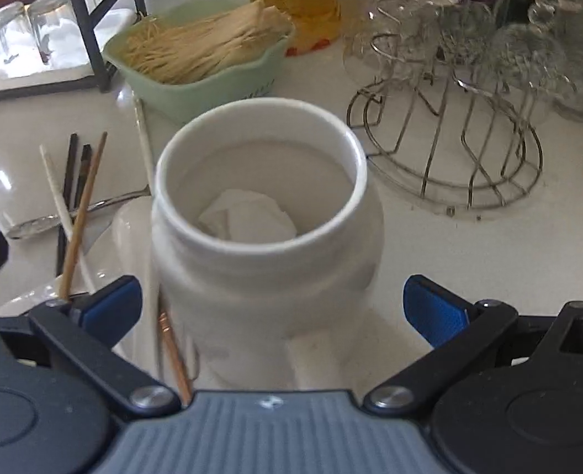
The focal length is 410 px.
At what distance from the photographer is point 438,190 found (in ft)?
0.913

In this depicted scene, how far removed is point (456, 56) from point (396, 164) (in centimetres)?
10.2

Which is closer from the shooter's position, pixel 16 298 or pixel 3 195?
pixel 16 298

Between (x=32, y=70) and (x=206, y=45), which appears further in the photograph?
(x=32, y=70)

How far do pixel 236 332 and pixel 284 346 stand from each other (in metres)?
0.017

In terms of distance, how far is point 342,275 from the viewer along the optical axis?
0.401 feet

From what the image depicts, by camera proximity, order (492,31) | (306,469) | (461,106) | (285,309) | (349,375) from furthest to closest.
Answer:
1. (461,106)
2. (492,31)
3. (349,375)
4. (285,309)
5. (306,469)

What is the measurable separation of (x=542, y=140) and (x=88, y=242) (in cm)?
38.0

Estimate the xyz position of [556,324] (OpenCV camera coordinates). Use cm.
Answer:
(6.0, 2.2, 7.7)

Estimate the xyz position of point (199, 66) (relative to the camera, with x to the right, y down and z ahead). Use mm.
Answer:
(-69, -127, 280)

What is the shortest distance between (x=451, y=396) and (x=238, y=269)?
6.9cm

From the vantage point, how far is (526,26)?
0.810 feet

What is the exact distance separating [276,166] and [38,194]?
24.1 cm

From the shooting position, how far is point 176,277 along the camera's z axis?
0.124 metres

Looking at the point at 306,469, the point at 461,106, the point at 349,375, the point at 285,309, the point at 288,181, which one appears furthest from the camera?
the point at 461,106

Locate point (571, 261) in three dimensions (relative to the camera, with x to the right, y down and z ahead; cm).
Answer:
(19.7, 2.4, 24.0)

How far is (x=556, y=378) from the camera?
57mm

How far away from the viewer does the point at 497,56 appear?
10.71 inches

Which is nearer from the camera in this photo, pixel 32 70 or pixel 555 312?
pixel 555 312

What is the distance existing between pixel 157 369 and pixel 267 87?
0.241m

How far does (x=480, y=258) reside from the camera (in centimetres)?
24.6

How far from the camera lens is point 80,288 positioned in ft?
0.738

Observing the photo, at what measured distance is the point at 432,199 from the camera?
27.3cm
